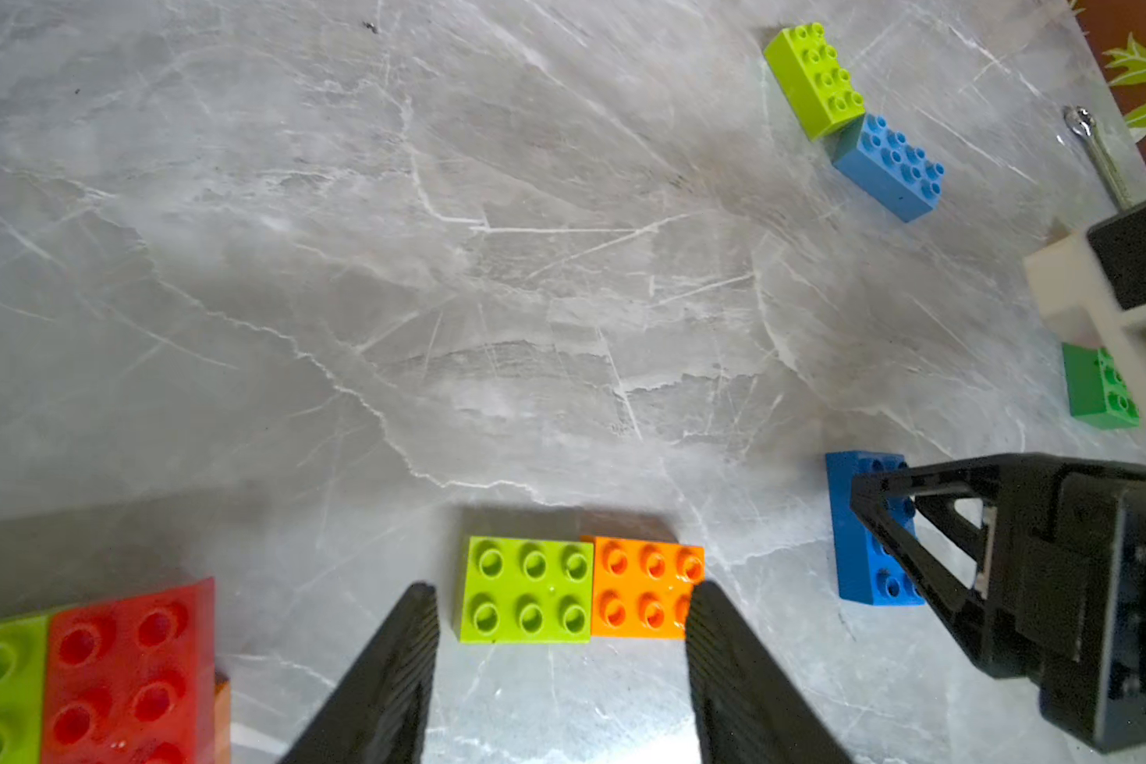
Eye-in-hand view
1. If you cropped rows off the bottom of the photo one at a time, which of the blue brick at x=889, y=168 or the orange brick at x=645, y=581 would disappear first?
the orange brick
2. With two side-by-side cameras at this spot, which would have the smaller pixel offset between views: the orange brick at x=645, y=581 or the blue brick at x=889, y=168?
the blue brick
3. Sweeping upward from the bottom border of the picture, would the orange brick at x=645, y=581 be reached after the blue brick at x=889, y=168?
no
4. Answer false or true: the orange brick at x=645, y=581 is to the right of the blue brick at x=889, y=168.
false
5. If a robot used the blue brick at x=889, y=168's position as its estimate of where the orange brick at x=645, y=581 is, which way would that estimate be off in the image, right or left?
right
